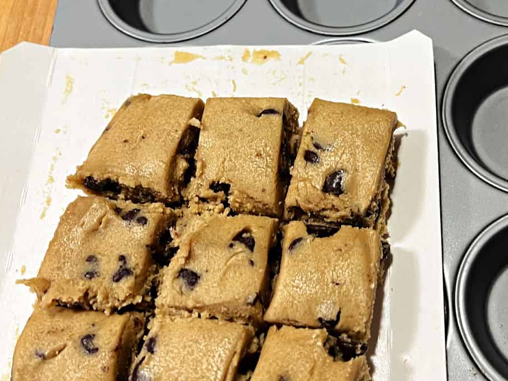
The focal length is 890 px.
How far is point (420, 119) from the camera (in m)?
0.219
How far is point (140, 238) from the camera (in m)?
0.195
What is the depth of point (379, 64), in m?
0.226
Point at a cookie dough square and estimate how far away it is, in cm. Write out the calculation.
Pixel: (103, 255)
Edges: (36, 293), (173, 216)
Apparent span = √((173 - 36)² + (293 - 216)²) = 157 px
Real span ≈ 3.4 cm
Depth = focal length × real span / apparent span = 890 × 3.4 / 157 = 19.3 cm
